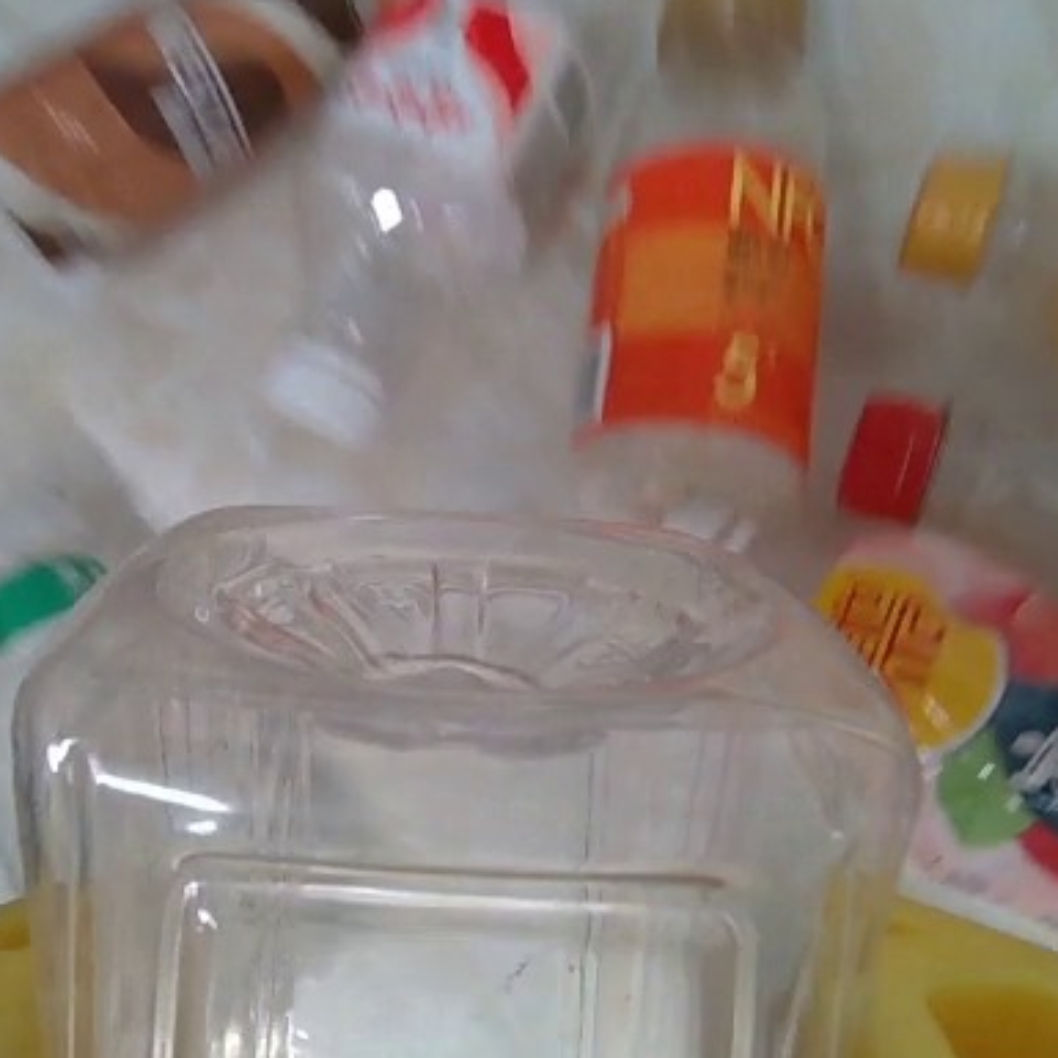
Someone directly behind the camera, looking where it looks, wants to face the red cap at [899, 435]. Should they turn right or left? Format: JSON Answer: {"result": "right"}
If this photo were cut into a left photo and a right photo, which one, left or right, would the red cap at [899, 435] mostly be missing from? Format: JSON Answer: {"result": "left"}
